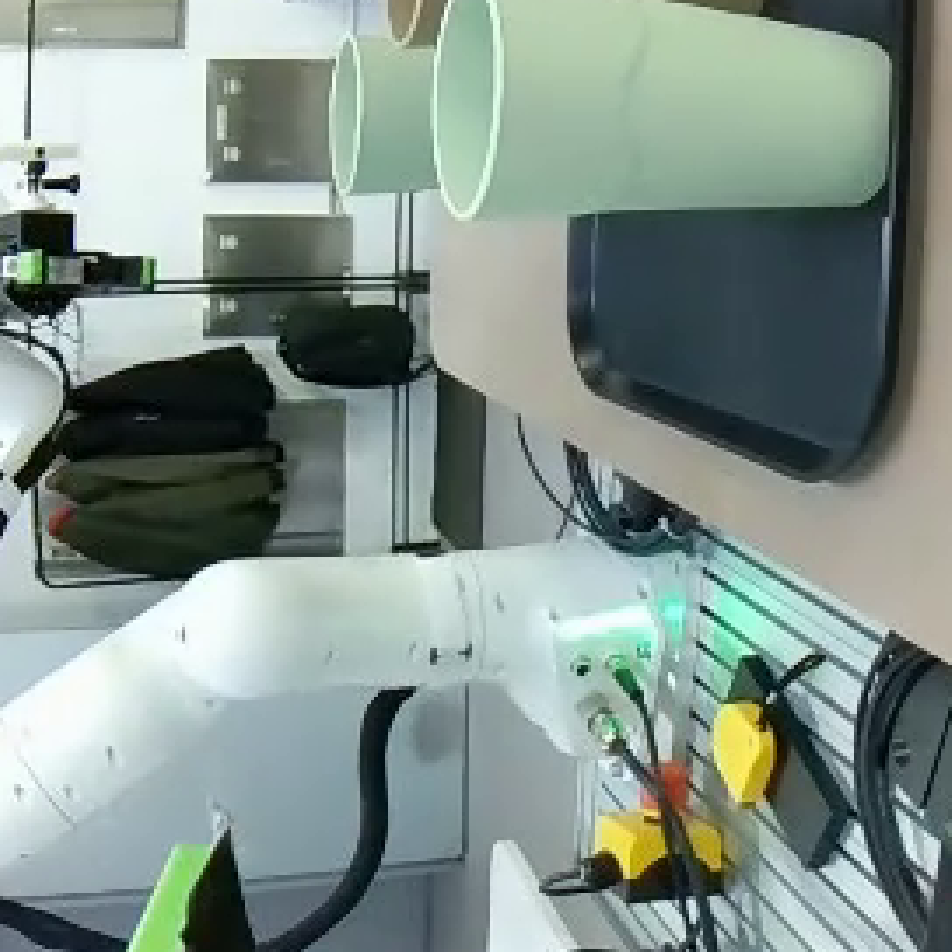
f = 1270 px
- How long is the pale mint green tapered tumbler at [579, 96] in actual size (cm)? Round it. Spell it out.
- seventeen centimetres
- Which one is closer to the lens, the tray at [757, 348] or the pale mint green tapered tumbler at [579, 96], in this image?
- the pale mint green tapered tumbler
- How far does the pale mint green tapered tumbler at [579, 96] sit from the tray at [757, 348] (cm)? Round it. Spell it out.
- twenty centimetres
